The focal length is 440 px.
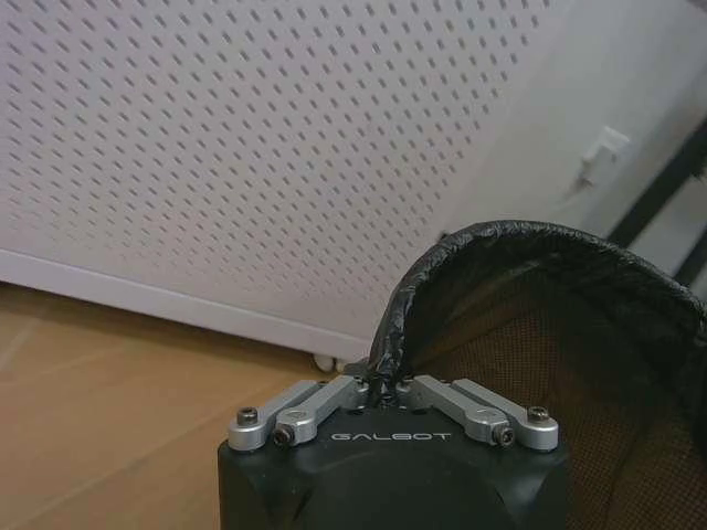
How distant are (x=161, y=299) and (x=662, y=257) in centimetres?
114.8

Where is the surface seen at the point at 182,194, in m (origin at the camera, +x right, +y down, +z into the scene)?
(-0.202, -0.090, 0.512)

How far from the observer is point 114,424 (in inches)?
19.94

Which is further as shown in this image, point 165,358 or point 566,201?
point 566,201

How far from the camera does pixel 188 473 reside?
1.607ft

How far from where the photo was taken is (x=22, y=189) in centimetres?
48.3

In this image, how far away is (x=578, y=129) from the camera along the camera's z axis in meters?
0.768

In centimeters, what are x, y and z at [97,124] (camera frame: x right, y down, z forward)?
(-27.0, -15.5, 45.5)

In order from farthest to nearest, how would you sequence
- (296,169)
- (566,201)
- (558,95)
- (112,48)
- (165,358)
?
(566,201) → (558,95) → (165,358) → (296,169) → (112,48)

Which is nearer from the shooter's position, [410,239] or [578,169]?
[410,239]

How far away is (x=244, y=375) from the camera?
0.648 metres

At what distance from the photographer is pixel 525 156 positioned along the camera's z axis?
0.804 m

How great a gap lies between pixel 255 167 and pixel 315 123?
0.282 feet

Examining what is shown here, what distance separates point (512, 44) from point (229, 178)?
1.123 feet

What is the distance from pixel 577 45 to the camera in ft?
2.271

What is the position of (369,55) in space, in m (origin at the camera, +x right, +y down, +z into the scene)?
(0.015, -0.222, 0.448)

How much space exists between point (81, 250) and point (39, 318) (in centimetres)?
13.2

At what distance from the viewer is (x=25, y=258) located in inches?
20.79

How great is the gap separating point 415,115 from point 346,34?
4.42 inches

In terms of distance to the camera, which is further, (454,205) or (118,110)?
(454,205)

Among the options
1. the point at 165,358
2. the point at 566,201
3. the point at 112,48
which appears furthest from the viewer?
the point at 566,201

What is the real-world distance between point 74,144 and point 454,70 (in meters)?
0.415

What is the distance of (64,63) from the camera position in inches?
16.42
